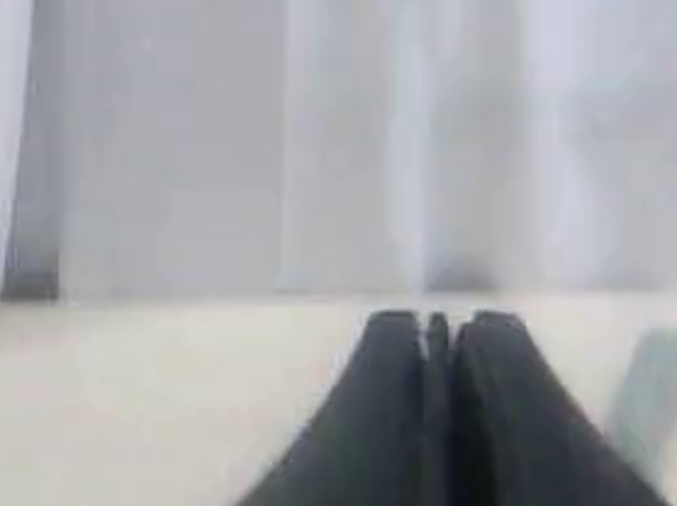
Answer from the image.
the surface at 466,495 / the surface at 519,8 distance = 58 cm
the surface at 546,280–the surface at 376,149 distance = 13 cm
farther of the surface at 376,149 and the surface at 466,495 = the surface at 376,149
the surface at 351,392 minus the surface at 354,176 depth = -58 cm
